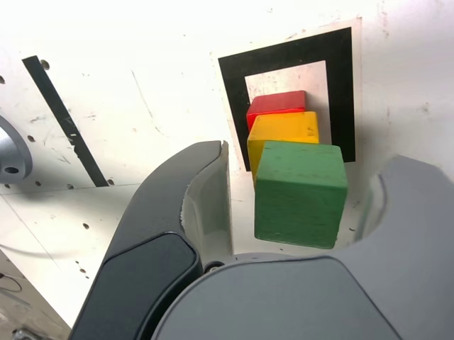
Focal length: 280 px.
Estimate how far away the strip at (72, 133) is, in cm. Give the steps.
Physical size ~ 14.9 cm
Edge pixels: (28, 57), (102, 186)
Size in the image = sqrt((102 - 28)**2 + (186 - 57)**2) = 149 px
Depth = focal length * physical size / size in the image = 280 * 14.9 / 149 = 28.0 cm
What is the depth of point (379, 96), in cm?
20.4
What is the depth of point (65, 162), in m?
0.323
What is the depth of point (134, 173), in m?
0.305
